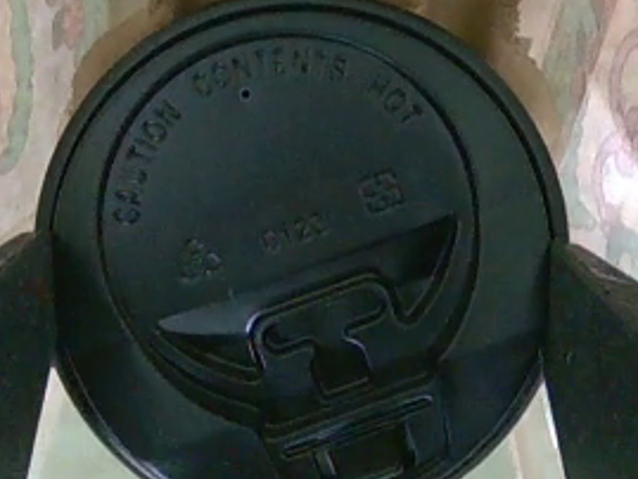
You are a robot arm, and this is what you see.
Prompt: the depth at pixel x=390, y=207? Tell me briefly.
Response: Pixel x=390, y=207 sits about 0.138 m away.

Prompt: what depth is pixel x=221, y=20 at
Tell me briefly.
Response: Its depth is about 0.133 m.

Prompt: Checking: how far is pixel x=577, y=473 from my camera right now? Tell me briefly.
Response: 0.129 m.

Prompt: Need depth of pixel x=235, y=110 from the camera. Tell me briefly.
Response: That's 0.135 m.

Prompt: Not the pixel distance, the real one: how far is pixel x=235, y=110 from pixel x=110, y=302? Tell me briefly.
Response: roughly 0.033 m

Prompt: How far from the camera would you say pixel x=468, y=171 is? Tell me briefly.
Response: Approximately 0.138 m.

